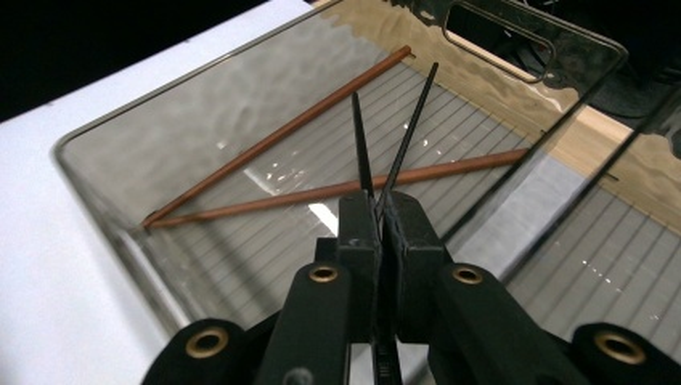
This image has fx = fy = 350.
Input: Find the distance between pixel <517, 101> and the camera.
A. 0.176 meters B. 0.358 meters C. 0.251 meters
Output: C. 0.251 meters
Input: Less than 0.09 meters from the camera: is that where pixel <617, 254> is?
A. No B. Yes
Output: A. No
Input: If you measured from the camera, would pixel <400, 331> or pixel <40, 353> be closer?
A. pixel <400, 331> B. pixel <40, 353>
Output: A. pixel <400, 331>
Input: please estimate depth for pixel <259, 127>
A. 0.573 meters B. 0.373 meters C. 0.243 meters
Output: C. 0.243 meters
